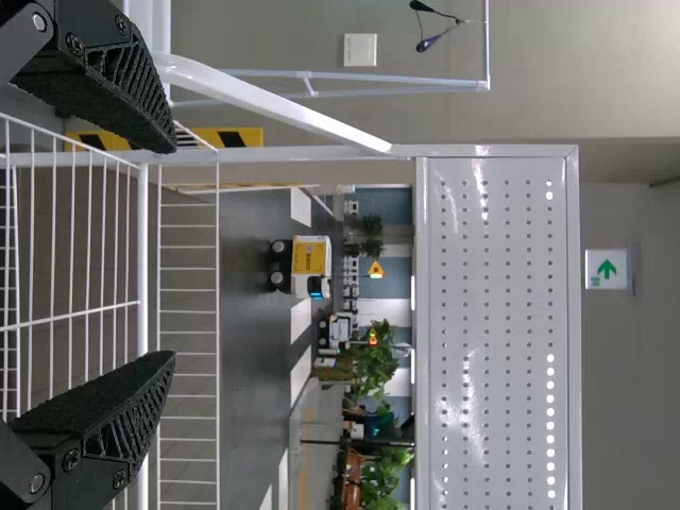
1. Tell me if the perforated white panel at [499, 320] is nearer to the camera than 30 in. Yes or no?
yes
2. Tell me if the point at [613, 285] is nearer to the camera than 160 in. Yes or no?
yes
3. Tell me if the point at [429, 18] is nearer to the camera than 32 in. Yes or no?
no
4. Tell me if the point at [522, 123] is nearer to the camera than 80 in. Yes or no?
yes
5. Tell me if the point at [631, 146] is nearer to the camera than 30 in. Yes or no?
no
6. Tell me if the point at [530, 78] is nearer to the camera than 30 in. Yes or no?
no
